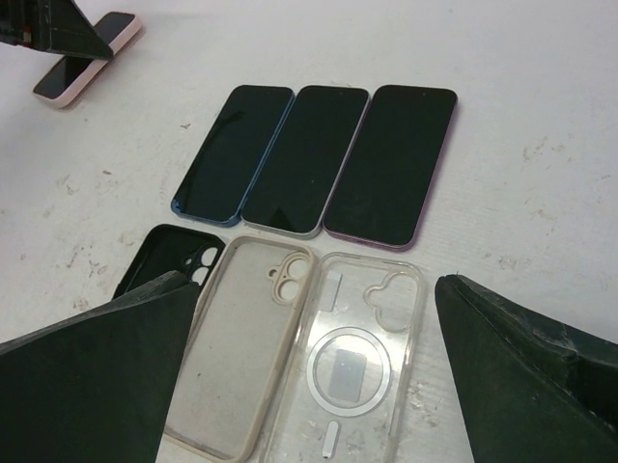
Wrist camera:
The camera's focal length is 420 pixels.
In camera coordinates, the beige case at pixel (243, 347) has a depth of 0.291 m.
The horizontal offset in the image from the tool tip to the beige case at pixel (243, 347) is 0.051 m left.
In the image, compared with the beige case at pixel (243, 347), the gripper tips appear higher.
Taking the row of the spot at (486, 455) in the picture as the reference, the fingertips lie above it.
